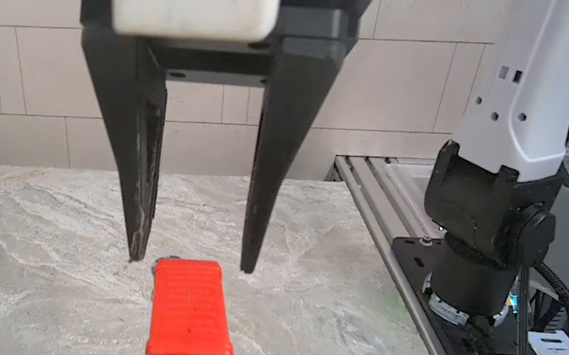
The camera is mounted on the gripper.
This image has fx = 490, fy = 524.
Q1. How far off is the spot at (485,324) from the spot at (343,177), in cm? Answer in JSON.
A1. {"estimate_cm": 29.9}

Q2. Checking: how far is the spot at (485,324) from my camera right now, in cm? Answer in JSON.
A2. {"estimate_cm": 48.5}

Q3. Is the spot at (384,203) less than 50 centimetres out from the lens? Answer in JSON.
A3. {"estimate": false}

